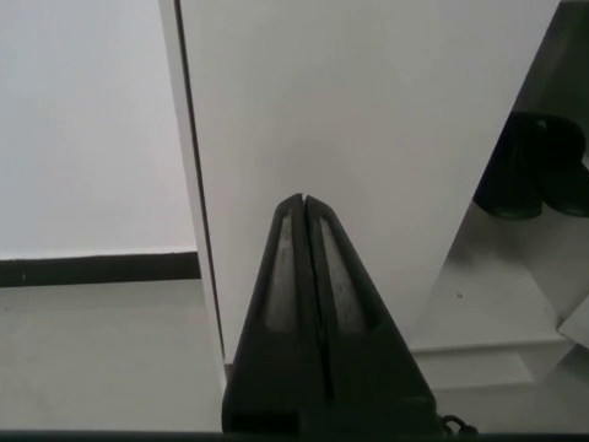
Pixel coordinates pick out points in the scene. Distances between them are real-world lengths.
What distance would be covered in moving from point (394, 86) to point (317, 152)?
0.263ft

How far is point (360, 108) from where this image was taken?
0.33 meters

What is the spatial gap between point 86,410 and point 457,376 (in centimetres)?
64.6

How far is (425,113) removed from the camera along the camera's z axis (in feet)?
1.12

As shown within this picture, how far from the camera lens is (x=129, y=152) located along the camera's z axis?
66.1 cm

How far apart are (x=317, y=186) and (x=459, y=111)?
0.13 meters

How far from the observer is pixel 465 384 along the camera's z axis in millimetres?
717

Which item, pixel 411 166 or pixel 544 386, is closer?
pixel 411 166

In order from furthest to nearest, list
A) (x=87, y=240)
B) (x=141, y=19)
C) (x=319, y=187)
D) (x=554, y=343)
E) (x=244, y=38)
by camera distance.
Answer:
(x=87, y=240), (x=554, y=343), (x=141, y=19), (x=319, y=187), (x=244, y=38)

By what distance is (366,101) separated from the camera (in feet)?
1.06

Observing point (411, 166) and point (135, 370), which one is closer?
point (411, 166)

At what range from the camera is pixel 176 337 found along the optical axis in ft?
2.51

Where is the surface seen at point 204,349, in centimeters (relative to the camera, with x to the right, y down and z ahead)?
(-17.3, 24.3, 75.1)

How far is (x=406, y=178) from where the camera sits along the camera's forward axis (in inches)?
15.12

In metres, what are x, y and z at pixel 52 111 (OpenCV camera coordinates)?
(-0.377, -0.171, 0.602)

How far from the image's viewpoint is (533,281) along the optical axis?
719mm

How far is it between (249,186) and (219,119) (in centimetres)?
7.0

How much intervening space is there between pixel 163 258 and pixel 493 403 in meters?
0.68

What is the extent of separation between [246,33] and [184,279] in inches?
26.15

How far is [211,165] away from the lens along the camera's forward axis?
338 millimetres

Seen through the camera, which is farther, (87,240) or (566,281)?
(87,240)

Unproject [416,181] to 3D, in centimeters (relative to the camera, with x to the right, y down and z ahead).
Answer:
(11.4, -3.8, 38.7)

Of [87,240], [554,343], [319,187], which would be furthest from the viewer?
[87,240]
